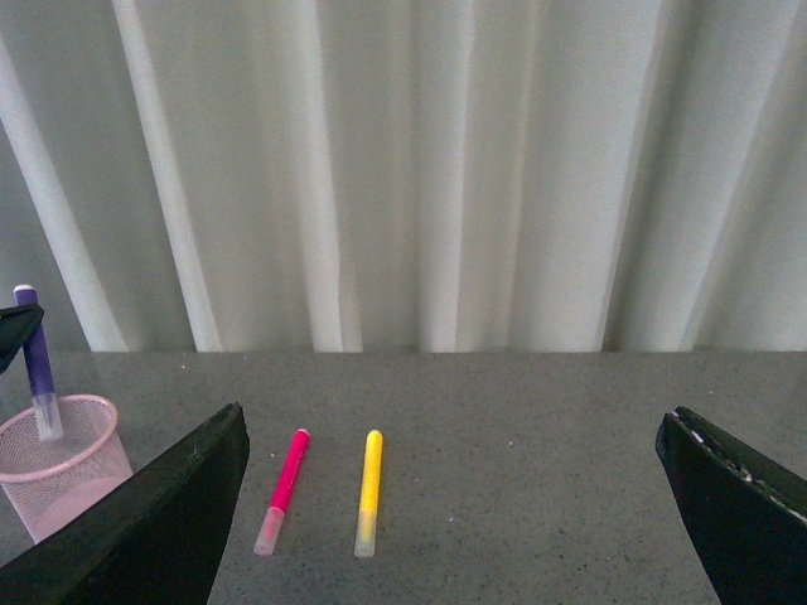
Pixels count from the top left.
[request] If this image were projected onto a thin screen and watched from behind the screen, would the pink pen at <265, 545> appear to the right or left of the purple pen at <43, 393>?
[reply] left
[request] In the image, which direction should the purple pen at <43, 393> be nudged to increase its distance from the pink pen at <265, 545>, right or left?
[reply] left
